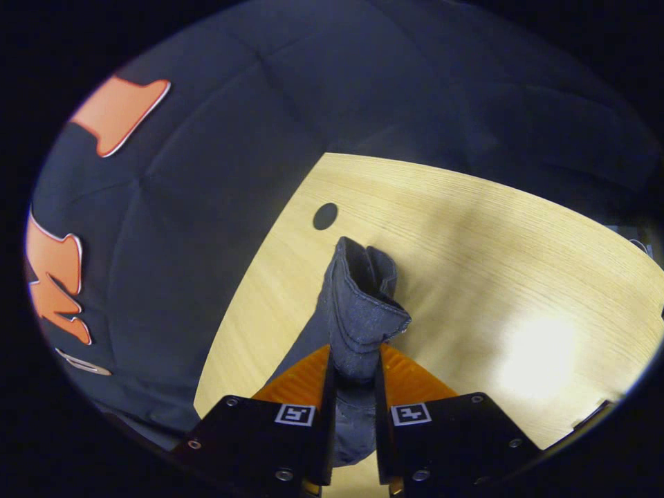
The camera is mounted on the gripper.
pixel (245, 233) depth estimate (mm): 460
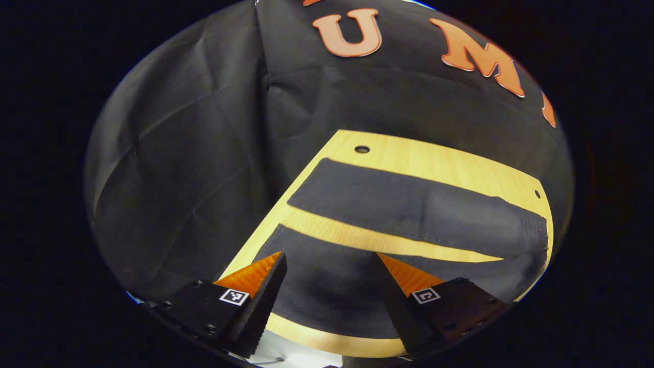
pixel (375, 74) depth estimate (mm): 461
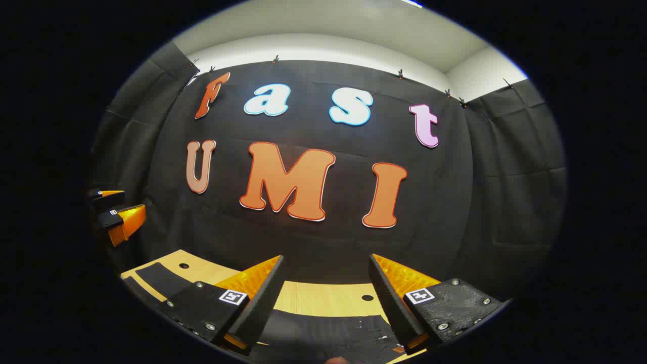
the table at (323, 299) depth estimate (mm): 540
